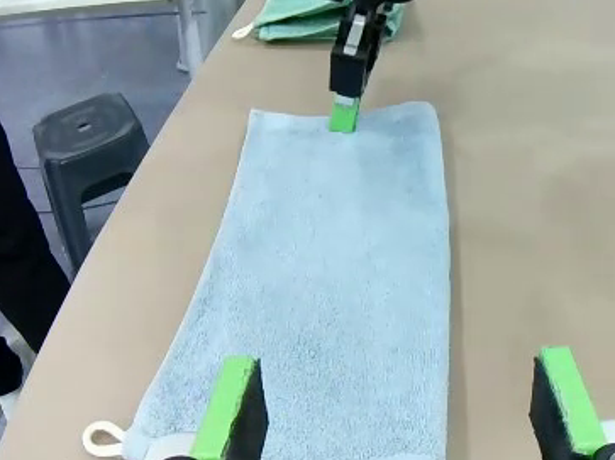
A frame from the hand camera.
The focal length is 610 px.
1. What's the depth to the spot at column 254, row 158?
52.8 cm.
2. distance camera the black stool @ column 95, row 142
142.4 cm.
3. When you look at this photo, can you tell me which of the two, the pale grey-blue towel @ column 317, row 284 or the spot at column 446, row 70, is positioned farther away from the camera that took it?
The spot at column 446, row 70.
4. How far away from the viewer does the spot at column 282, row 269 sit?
42.9 cm.
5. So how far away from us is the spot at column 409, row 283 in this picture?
41.0 cm.
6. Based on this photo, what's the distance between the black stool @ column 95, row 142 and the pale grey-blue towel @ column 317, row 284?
116.2 cm.
